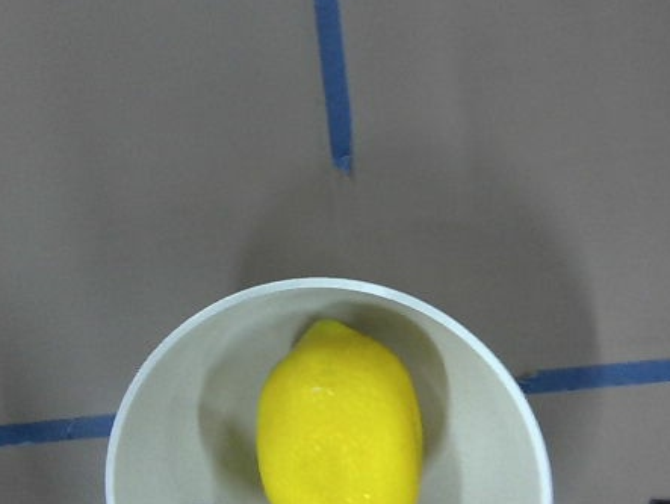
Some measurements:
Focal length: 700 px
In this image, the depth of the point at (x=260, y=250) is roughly 29.6 centimeters.
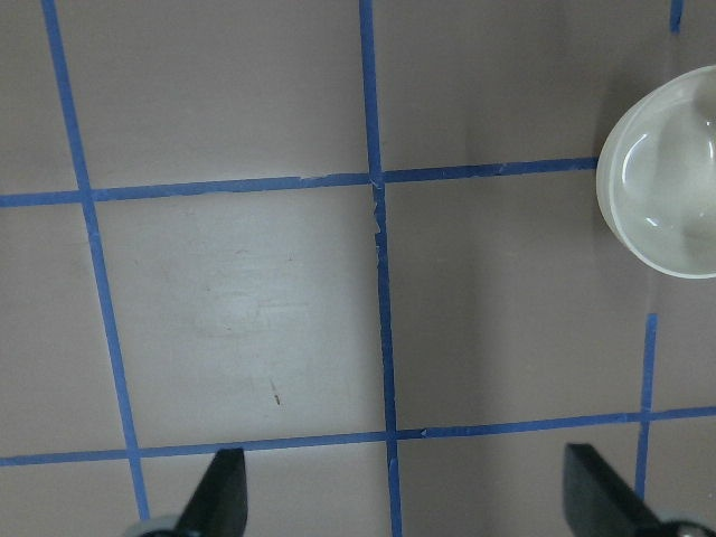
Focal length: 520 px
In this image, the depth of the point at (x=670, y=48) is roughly 41.5 centimeters.
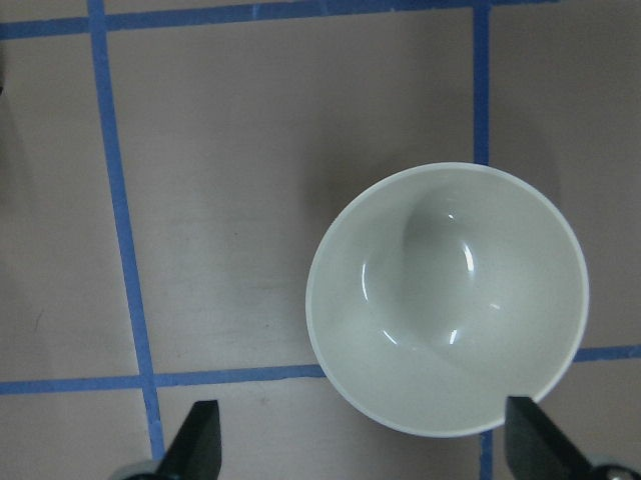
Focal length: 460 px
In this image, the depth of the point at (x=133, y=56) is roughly 28.5 centimeters.
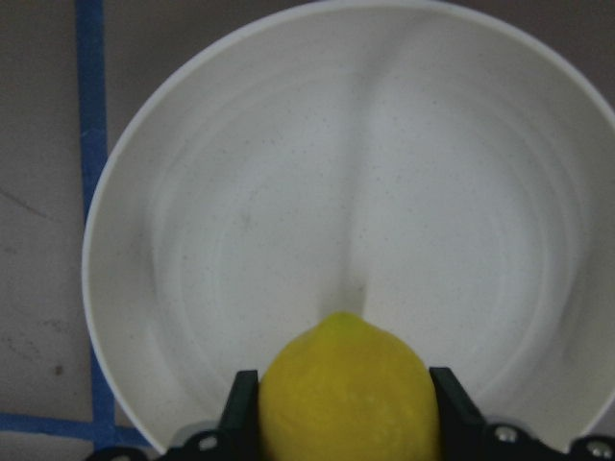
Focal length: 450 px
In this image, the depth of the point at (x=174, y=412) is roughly 17.8 centimeters.
